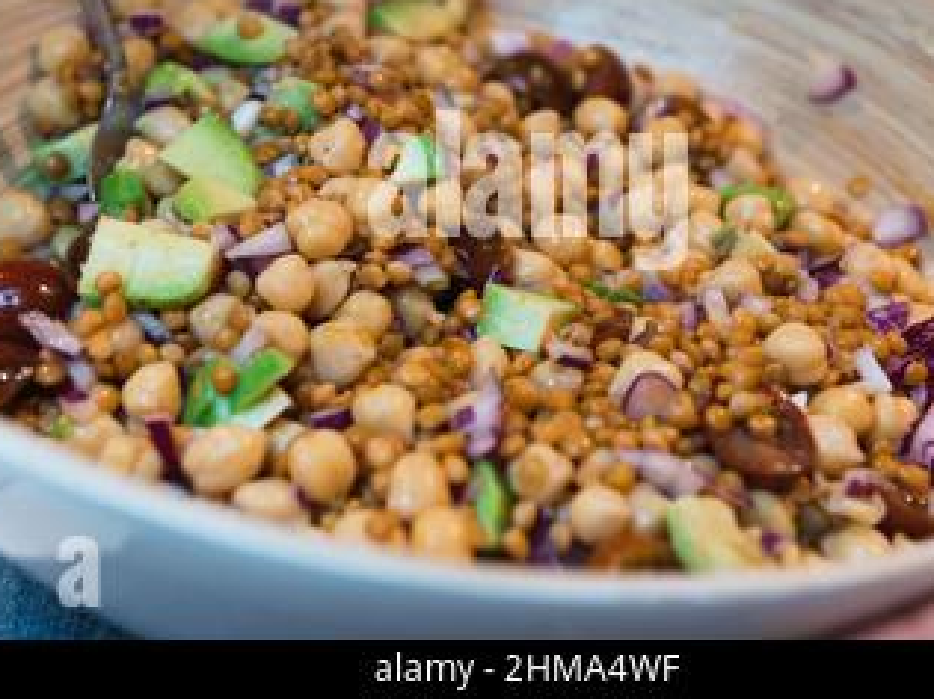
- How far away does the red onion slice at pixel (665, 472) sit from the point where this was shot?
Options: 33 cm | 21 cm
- 33 cm
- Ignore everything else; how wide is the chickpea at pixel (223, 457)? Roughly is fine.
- 1 cm.
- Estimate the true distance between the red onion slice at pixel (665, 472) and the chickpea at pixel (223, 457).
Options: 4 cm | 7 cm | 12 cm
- 7 cm
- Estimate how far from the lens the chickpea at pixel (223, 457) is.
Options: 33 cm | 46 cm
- 33 cm
